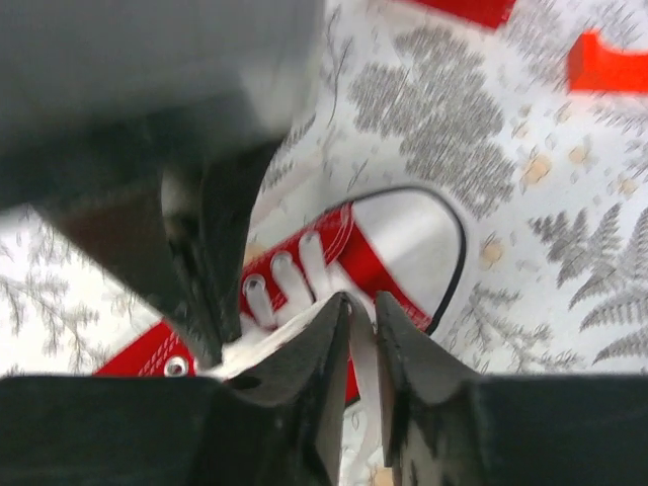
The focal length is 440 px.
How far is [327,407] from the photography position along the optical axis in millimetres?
80

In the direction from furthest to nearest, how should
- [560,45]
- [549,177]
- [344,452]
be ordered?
[560,45] → [549,177] → [344,452]

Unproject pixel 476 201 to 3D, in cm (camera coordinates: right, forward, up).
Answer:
(8.8, 24.7, 2.4)

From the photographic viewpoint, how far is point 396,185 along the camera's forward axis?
25.5 centimetres

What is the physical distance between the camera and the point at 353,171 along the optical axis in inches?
10.25

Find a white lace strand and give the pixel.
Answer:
[359, 349]

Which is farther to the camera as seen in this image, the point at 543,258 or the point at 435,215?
the point at 543,258

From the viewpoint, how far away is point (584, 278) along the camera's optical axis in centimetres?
22.9

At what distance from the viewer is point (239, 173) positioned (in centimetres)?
11.1

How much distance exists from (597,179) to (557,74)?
0.237 ft

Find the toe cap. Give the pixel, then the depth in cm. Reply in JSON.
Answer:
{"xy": [401, 238], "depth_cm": 19.9}

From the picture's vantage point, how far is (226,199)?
0.391 ft

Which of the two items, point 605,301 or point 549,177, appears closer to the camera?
point 605,301

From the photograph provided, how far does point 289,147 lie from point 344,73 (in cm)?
6.1

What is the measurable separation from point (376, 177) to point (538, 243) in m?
0.100

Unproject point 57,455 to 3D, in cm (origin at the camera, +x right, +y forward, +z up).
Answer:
(-1.9, 3.2, -1.5)

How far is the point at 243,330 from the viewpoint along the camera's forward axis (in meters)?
0.187

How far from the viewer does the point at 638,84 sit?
24.2cm

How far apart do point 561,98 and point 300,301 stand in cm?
20.3
